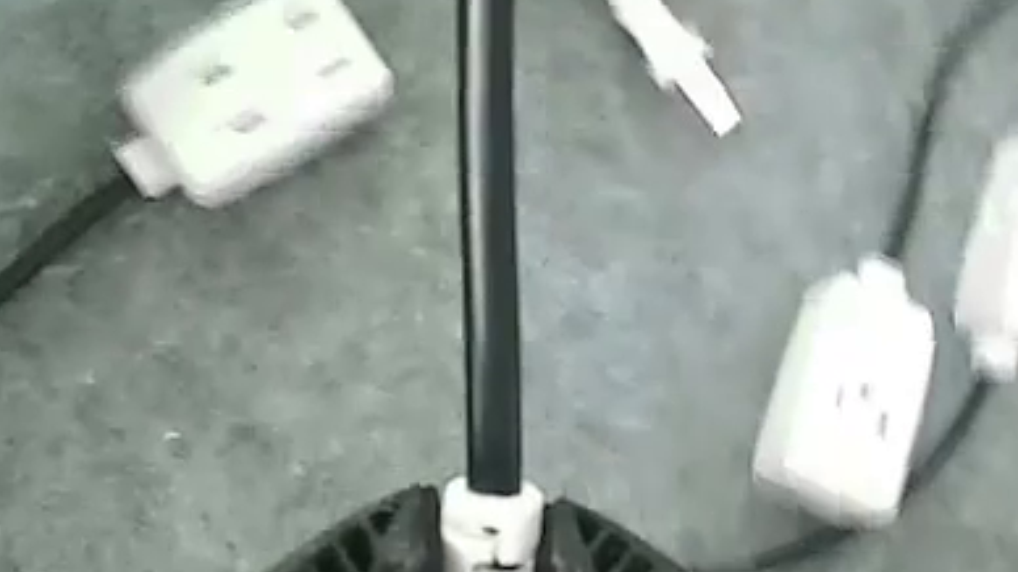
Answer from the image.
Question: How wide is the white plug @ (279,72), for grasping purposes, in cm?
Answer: Approximately 3.5 cm.

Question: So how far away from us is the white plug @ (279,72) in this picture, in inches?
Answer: Approximately 10.0 in.

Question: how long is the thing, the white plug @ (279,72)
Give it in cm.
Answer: Approximately 5.8 cm.

